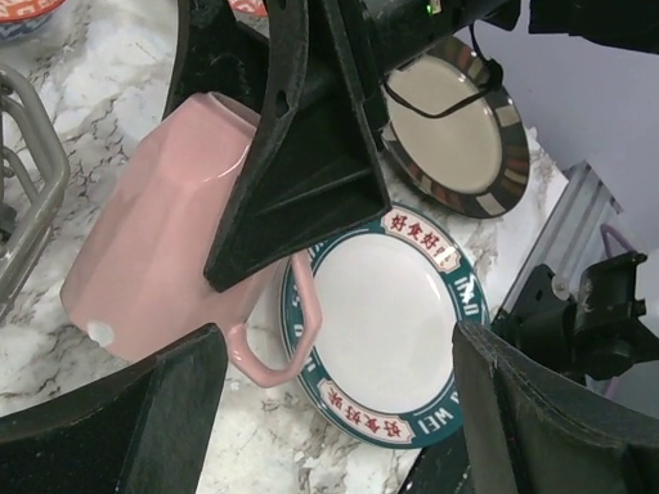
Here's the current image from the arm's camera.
Taking depth into account, the spot at pixel (426, 306) and the spot at pixel (321, 365) are 0.122m apart.
The spot at pixel (415, 493) is at a depth of 0.384m.
The distance between the camera and the spot at pixel (644, 68) comes out to 0.556m.
The depth of the spot at pixel (80, 461) is 0.073m.
Taking the spot at pixel (426, 306) as the reference, the spot at pixel (496, 291) is farther away by 0.069m.
In the comparison between the spot at pixel (440, 373) and the spot at pixel (321, 365), the closer to the camera is the spot at pixel (321, 365).
The spot at pixel (440, 373) and the spot at pixel (415, 493) are 0.097m apart.
